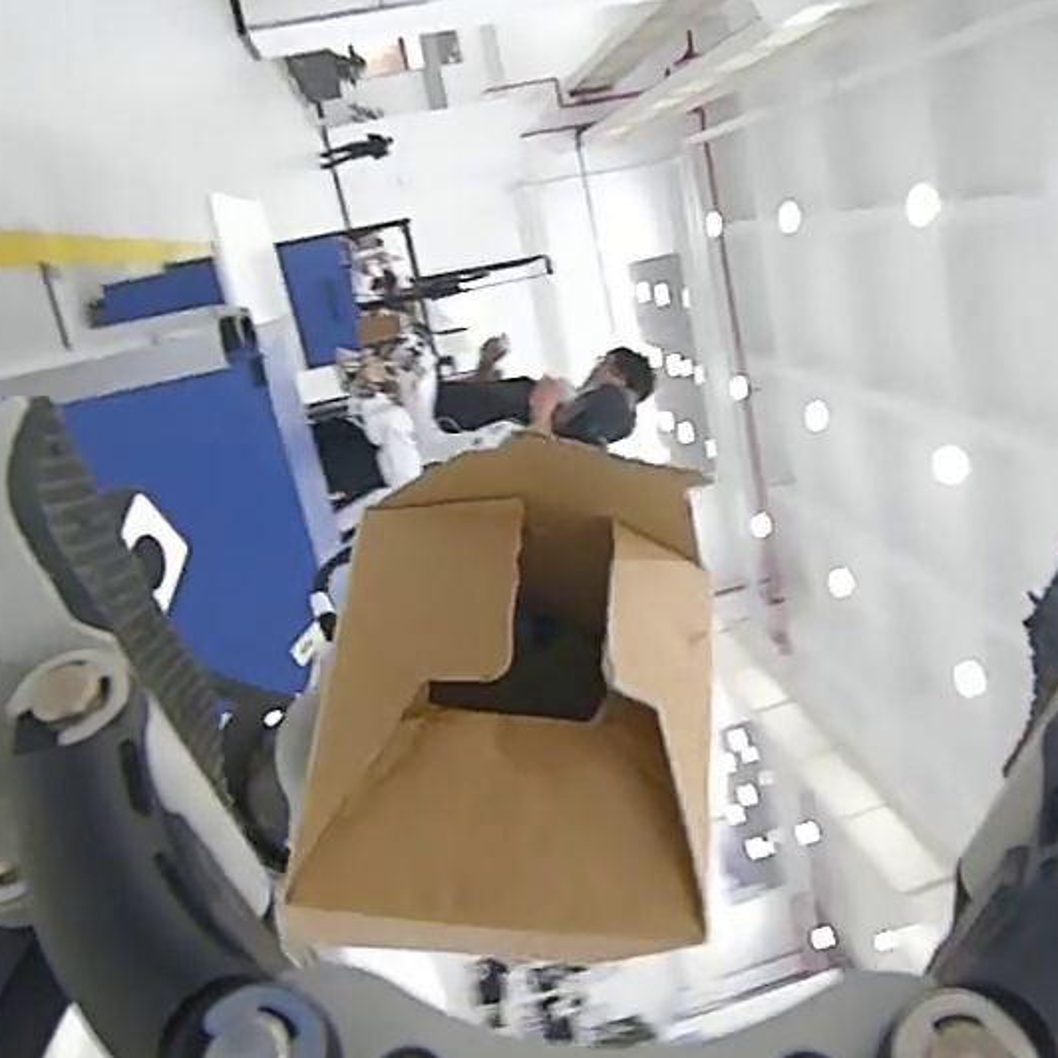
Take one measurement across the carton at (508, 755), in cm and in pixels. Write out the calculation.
Actual size ≈ 9.6 cm
Edge pixels: (491, 955), (537, 438)
Size in pixels = √((537 - 491)² + (955 - 438)²) = 519 px
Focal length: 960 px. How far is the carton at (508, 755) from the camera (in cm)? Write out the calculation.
Distance = focal length × actual size / size in pixels = 960 × 9.6 / 519 = 17.8 cm
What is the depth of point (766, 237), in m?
7.367
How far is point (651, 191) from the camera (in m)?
7.210
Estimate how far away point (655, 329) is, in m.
7.243
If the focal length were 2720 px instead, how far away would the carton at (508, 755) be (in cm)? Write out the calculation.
Distance = focal length × actual size / size in pixels = 2720 × 9.6 / 519 = 50.3 cm
